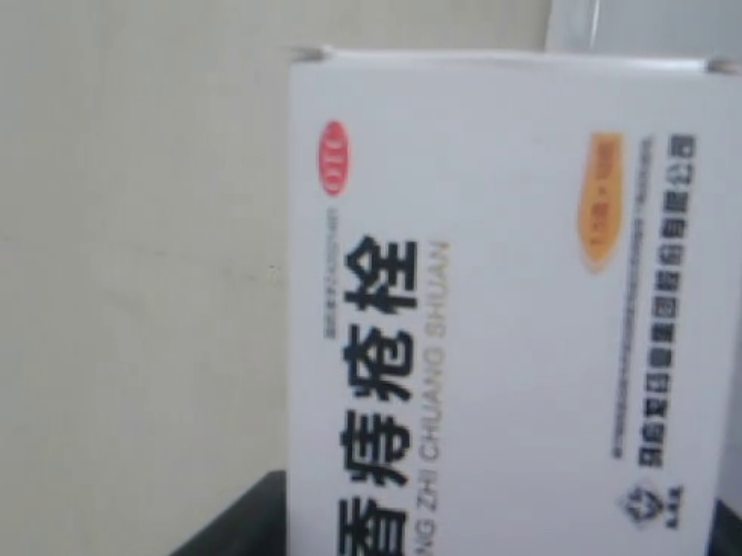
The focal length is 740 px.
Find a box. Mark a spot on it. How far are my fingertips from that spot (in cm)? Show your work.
Where the fingertips would meet: pixel (491, 527), depth ≈ 12.0 cm
Box: pixel (519, 240), depth ≈ 9.1 cm
Ahead = object depth − fingertip depth = 9.1 − 12.0 = -2.9 cm
Right of the fingertips ≈ 0.3 cm
Down from the fingertips ≈ -4.3 cm
Distance = √(ahead² + right² + down²) = √((-2.9)² + 0.3² + (-4.3)²) = 5.2 cm
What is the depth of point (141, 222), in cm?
24.7
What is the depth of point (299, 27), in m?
0.236
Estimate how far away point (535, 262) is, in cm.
9.1
